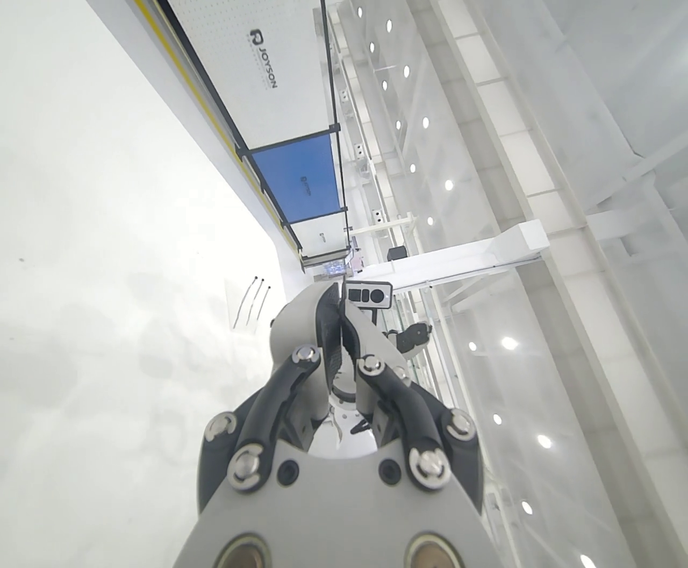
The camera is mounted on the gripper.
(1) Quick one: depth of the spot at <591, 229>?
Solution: 266.7 centimeters
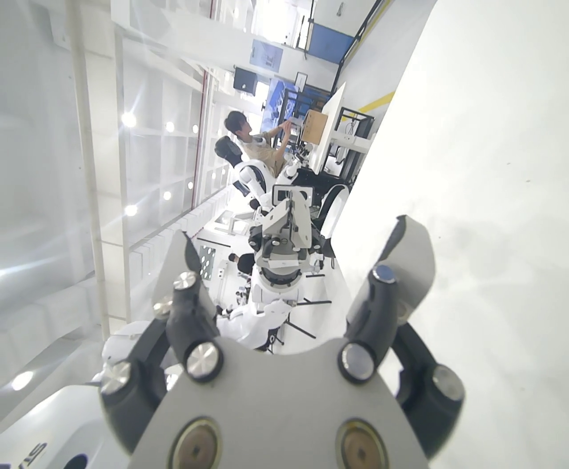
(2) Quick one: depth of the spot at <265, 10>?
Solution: 387.3 centimeters
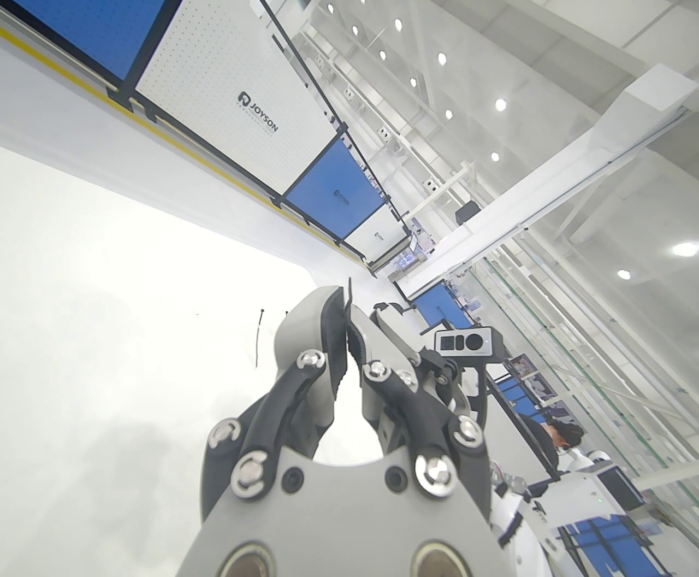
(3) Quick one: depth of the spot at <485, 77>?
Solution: 357.1 centimeters
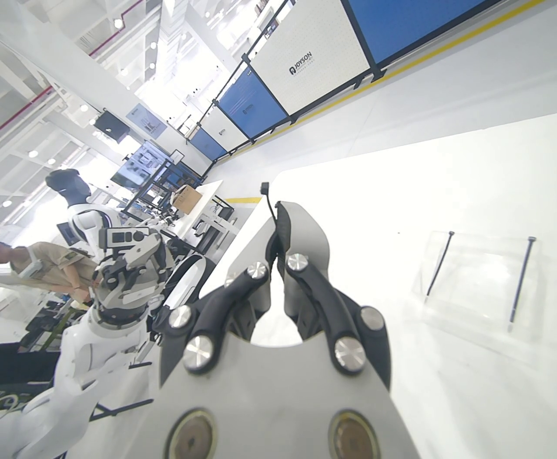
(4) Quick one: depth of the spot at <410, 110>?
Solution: 149.4 centimeters
